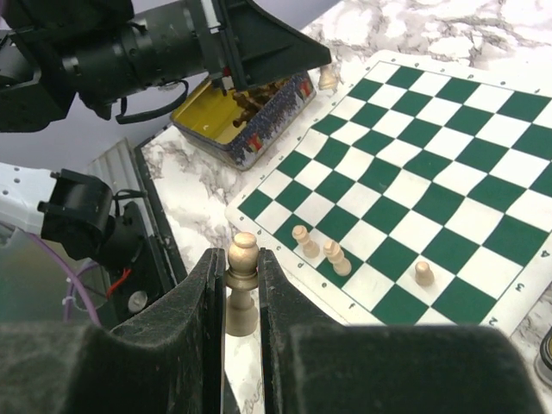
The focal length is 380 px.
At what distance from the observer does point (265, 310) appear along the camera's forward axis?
0.087 meters

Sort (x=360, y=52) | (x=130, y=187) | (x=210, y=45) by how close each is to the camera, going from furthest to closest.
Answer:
(x=130, y=187) → (x=360, y=52) → (x=210, y=45)

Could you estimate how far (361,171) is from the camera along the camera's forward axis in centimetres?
44.7

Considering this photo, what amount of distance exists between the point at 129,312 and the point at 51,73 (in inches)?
11.93

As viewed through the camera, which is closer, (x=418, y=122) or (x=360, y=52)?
(x=418, y=122)

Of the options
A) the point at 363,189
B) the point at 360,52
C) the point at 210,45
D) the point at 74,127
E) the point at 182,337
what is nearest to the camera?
the point at 182,337

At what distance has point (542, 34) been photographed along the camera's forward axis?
0.456 metres

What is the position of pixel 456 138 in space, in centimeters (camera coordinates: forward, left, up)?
(42.1, -19.8, 7.5)

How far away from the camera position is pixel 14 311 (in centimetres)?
57.2

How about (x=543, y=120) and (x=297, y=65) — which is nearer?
(x=297, y=65)

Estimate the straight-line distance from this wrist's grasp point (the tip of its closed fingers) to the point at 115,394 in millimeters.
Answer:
109

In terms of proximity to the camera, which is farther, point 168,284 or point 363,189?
point 168,284

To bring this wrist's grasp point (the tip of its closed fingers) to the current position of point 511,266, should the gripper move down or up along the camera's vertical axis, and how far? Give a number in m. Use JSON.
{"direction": "down", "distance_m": 0.031}

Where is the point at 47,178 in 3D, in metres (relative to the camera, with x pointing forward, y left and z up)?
(0.414, 0.262, 0.032)

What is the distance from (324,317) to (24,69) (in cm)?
30.5

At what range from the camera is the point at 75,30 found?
0.259 m

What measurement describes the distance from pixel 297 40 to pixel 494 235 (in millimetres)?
246

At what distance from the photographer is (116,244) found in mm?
475

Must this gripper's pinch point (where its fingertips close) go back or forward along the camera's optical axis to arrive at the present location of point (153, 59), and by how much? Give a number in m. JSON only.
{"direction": "forward", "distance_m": 0.132}

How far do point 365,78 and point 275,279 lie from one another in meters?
0.491

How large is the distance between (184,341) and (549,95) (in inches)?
18.83

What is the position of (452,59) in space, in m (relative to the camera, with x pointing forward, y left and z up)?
(0.491, -0.226, 0.190)

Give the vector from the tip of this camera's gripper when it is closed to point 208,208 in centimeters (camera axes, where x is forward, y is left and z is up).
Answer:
(37.3, 8.2, 1.8)

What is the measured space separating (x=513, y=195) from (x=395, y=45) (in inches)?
11.76

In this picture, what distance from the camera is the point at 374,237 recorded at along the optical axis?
0.394 metres

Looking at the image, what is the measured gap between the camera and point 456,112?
1.445ft

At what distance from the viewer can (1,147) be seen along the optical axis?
0.629 meters
